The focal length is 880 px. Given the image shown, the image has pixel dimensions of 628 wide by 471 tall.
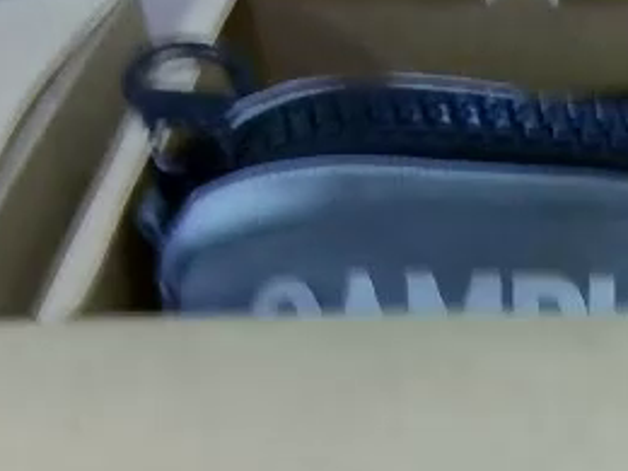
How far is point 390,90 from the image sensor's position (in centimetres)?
25.6

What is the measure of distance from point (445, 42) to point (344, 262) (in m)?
0.132

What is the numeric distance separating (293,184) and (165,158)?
0.045 m

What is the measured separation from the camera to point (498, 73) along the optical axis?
0.360m

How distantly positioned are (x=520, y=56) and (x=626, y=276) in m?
0.132

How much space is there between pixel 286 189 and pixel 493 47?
0.142m

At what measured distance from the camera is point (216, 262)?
0.262 m

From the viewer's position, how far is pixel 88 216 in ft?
0.836

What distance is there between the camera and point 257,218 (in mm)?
258

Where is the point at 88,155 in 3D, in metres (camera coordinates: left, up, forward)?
(0.086, 0.032, 0.328)

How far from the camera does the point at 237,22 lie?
34.6 centimetres

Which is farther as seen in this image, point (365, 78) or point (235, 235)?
point (365, 78)

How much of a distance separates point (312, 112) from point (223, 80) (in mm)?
58

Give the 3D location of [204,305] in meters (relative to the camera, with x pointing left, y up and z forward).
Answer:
(0.033, -0.021, 0.264)

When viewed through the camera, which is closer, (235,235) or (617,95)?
(235,235)

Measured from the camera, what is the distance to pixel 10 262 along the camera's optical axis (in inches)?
10.84

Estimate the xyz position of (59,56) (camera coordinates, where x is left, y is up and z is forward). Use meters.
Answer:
(0.096, 0.068, 0.317)

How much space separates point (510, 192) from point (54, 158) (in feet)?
0.523

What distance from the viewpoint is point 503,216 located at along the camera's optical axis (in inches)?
9.80

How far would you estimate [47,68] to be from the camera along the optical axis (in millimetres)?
312
